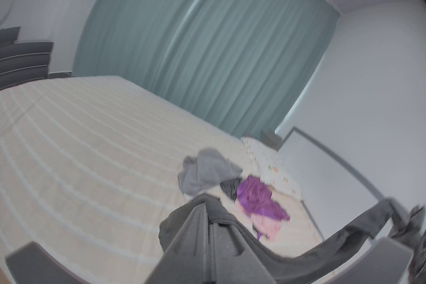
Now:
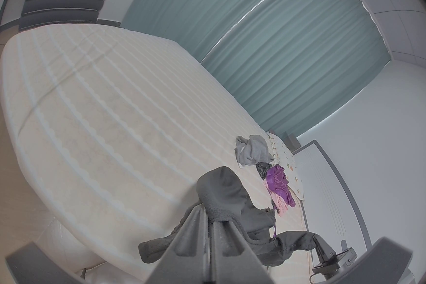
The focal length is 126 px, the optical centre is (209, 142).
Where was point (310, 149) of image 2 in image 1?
[292, 138]
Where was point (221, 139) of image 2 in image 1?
[155, 169]
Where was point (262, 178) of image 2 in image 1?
[233, 200]
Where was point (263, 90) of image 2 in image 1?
[222, 96]
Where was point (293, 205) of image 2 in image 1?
[288, 218]
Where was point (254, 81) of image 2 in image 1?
[210, 90]
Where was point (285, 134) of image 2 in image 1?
[262, 132]
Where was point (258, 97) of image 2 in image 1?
[220, 104]
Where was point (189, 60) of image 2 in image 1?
[130, 90]
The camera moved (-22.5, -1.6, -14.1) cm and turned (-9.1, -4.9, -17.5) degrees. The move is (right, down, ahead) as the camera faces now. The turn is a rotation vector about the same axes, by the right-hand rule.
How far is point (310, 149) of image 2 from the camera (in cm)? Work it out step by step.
Same point in image 1: (292, 138)
Lens distortion: too large to triangulate
Estimated depth ≈ 127.1 cm
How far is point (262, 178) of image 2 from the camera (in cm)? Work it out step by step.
Same point in image 1: (233, 200)
Lens distortion: too large to triangulate
Estimated depth ≈ 66.6 cm
